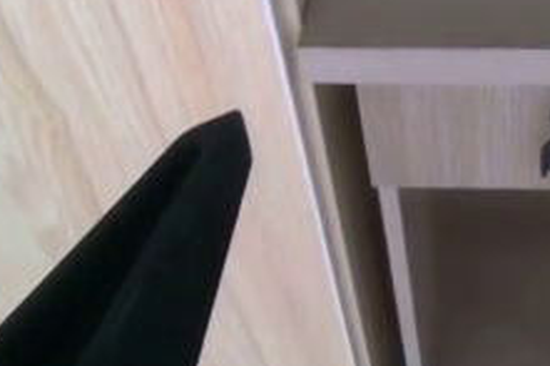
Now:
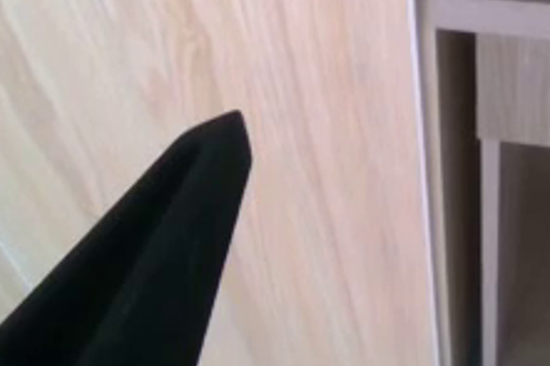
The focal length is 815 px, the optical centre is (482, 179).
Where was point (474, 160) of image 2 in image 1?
[373, 209]
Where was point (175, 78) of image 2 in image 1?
[35, 161]
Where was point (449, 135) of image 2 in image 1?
[343, 186]
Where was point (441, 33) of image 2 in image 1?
[318, 88]
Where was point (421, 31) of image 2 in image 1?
[296, 87]
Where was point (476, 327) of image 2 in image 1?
[403, 364]
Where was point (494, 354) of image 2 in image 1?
out of view
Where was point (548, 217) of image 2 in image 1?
[466, 240]
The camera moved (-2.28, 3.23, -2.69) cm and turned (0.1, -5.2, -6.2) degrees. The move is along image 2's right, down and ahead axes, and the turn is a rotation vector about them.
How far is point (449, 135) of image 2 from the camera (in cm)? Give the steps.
Same point in image 1: (343, 186)
Lens distortion: small
Corrected for the turn = (343, 186) rotated by (-0.1, 5.2, 6.2) degrees = (418, 176)
Shift in y = 176 - 135 = 41 px
Pixels from centre = 176 - 179 = -3 px
Depth = (focal length × move down - pixels from centre × move ahead) / shift = (815 × 3.23 - (-3) × (-2.69)) / 41 = (2632.45 - 8.07) / 41 = 2624.38 / 41 = 64.0 cm
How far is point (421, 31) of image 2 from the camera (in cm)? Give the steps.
Same point in image 1: (296, 87)
Lens distortion: small
Corrected for the turn = (296, 87) rotated by (-0.1, 5.2, 6.2) degrees = (383, 75)
Shift in y = 75 - 31 = 44 px
Pixels from centre = 75 - 179 = -104 px
Depth = (focal length × move down - pixels from centre × move ahead) / shift = (815 × 3.23 - (-104) × (-2.69)) / 44 = (2632.45 - 279.76) / 44 = 2352.69 / 44 = 53.5 cm
